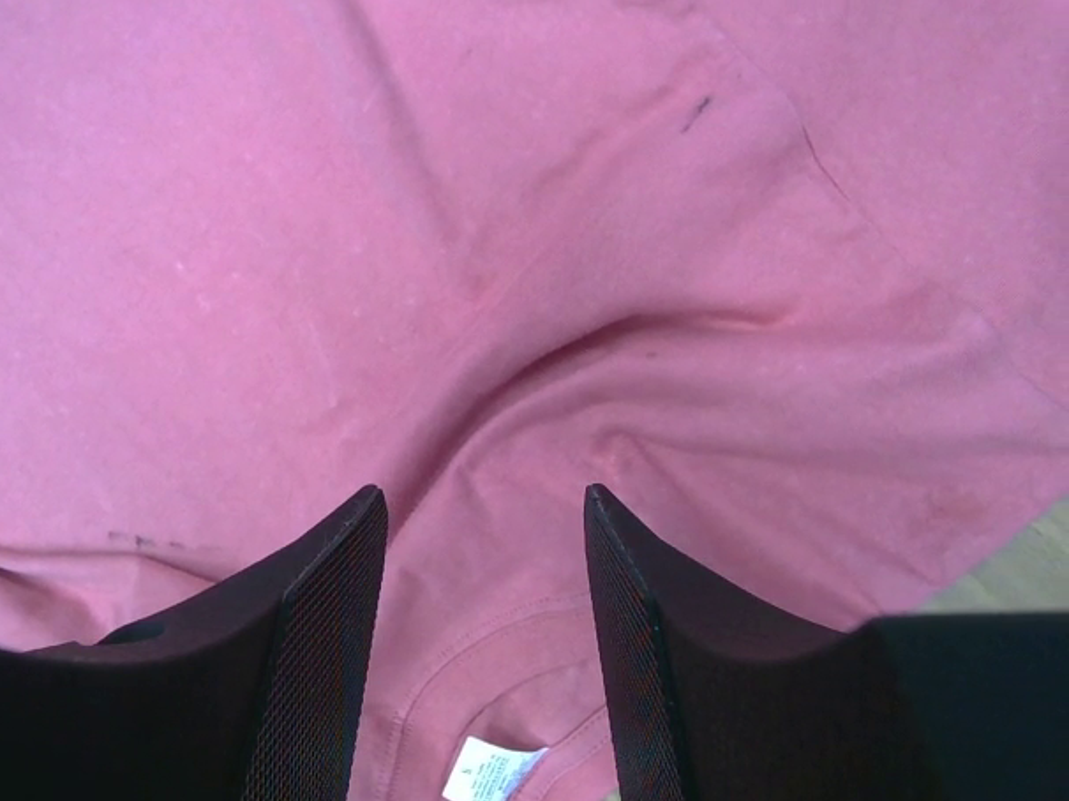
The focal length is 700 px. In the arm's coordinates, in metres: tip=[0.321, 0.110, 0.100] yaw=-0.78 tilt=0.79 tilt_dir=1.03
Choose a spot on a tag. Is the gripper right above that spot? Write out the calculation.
Tag: pixel (487, 775)
Going straight down, the gripper lands at: (548, 443)
Gap right in the image ≈ -0.020 m
Gap up in the image ≈ -0.115 m
Image right, in the arm's axes = (cos(yaw), sin(yaw)) = (cos(-0.78), sin(-0.78)) = (0.711, -0.703)
Image up, in the arm's axes = (-sin(yaw), cos(yaw)) = (0.703, 0.711)
Move = gap right · image right + gap up · image up = -0.020 · (0.711, -0.703) + (-0.115) · (0.703, 0.711) = (-0.095, -0.068) m
Goal = tip + move = (0.321, 0.110) + (-0.095, -0.068) = (0.226, 0.042) m
Length of the move = √((-0.095)² + (-0.068)²) = 0.117 m
Lined up (within 0.02 m)? 0.117 ≥ 0.02, so no
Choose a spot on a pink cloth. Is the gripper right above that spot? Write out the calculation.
Pink cloth: pixel (482, 251)
Going straight down, the gripper lands at: (548, 443)
Gap right in the image ≈ -0.021 m
Gap up in the image ≈ 0.062 m
Image right, in the arm's axes = (cos(yaw), sin(yaw)) = (cos(-0.78), sin(-0.78)) = (0.711, -0.703)
Image up, in the arm's axes = (-sin(yaw), cos(yaw)) = (0.703, 0.711)
Move = gap right · image right + gap up · image up = -0.021 · (0.711, -0.703) + 0.062 · (0.703, 0.711) = (0.029, 0.059) m
Goal = tip + move = (0.321, 0.110) + (0.029, 0.059) = (0.350, 0.169) m
Length of the move = √(0.029² + 0.059²) = 0.066 m
Lined up (within 0.02 m)? 0.066 ≥ 0.02, so no
